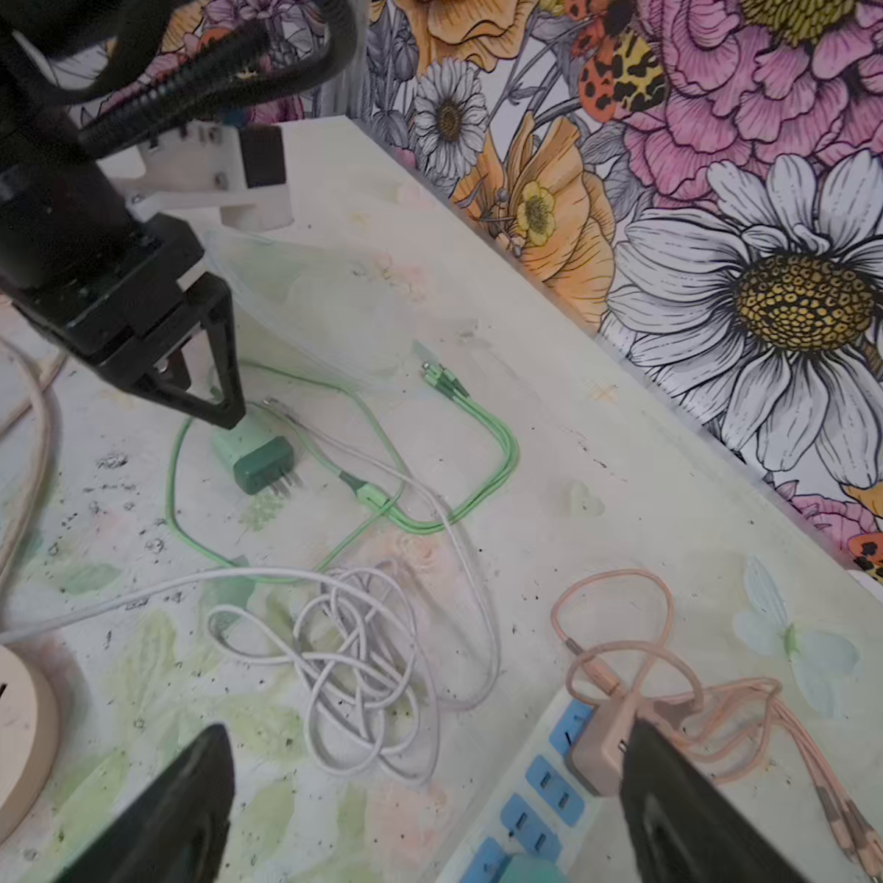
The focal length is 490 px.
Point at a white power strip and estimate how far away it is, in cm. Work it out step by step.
Position in the image: (537, 814)
Edge pixels: (497, 783), (584, 838)
Apparent size = √((584 − 497)² + (838 − 783)²) = 103 px
Physical size ≈ 5.2 cm
Depth = focal length × physical size ÷ apparent size = 490 × 5.2 ÷ 103 = 24.7 cm
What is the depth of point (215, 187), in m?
0.249
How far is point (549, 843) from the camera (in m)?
0.256
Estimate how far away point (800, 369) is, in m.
0.454
